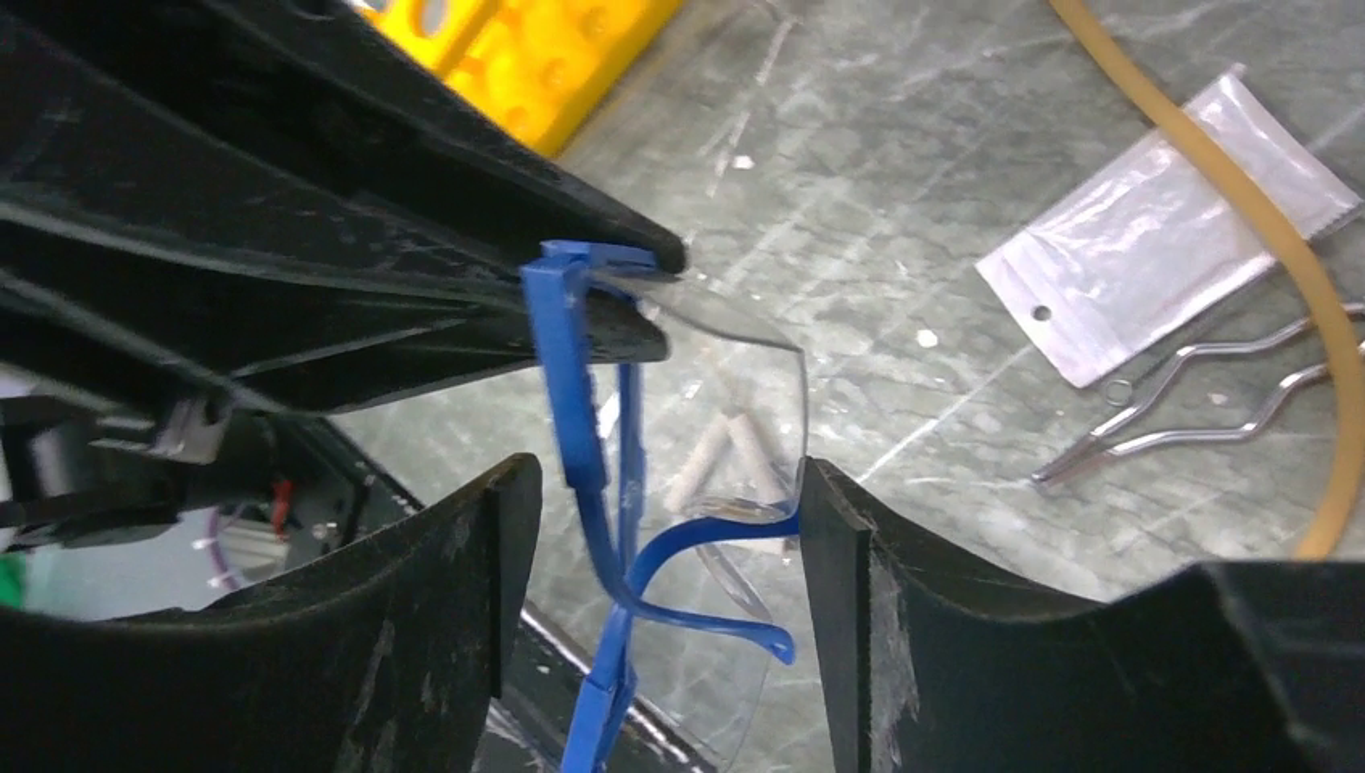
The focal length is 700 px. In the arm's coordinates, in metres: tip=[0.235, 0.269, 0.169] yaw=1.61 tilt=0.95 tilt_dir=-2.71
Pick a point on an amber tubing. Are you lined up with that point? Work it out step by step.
Amber tubing: at (1238, 189)
Where the gripper would land if it went straight down: (668, 470)
Error right in the image ≈ 0.123 m
Error up in the image ≈ 0.080 m
Image right, in the arm's axes = (cos(yaw), sin(yaw)) = (cos(1.61), sin(1.61)) = (-0.039, 0.999)
Image up, in the arm's axes = (-sin(yaw), cos(yaw)) = (-0.999, -0.039)
Move = error right × image right + error up × image up = 0.123 × (-0.039, 0.999) + 0.080 × (-0.999, -0.039) = (-0.085, 0.120) m
Goal = tip + move = (0.235, 0.269) + (-0.085, 0.120) = (0.150, 0.389) m
Length of the move = √((-0.085)² + 0.120²) = 0.147 m
Lined up (within 0.02 m)? 0.147 ≥ 0.02, so no
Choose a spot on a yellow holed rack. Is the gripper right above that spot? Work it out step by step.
Yellow holed rack: at (533, 57)
Where the gripper would land if it went straight down: (668, 470)
Error right in the image ≈ -0.162 m
Error up in the image ≈ 0.175 m
Image right, in the arm's axes = (cos(yaw), sin(yaw)) = (cos(1.61), sin(1.61)) = (-0.039, 0.999)
Image up, in the arm's axes = (-sin(yaw), cos(yaw)) = (-0.999, -0.039)
Move = error right × image right + error up × image up = -0.162 × (-0.039, 0.999) + 0.175 × (-0.999, -0.039) = (-0.169, -0.169) m
Goal = tip + move = (0.235, 0.269) + (-0.169, -0.169) = (0.066, 0.100) m
Length of the move = √((-0.169)² + (-0.169)²) = 0.239 m
Lined up (within 0.02 m)? 0.239 ≥ 0.02, so no
